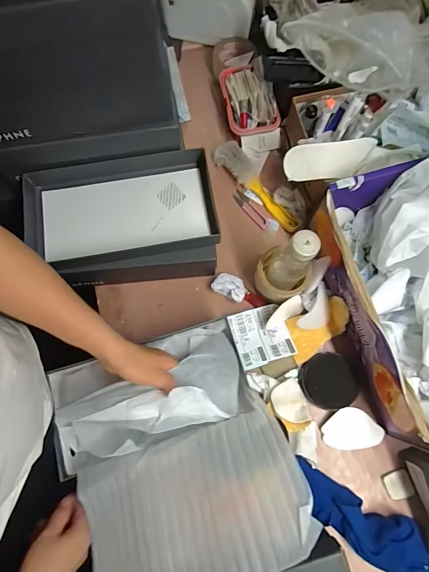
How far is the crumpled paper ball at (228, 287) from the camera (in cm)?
61.7
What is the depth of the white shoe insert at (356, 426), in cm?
55.5
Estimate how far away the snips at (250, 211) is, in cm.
67.7
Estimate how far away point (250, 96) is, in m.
0.667
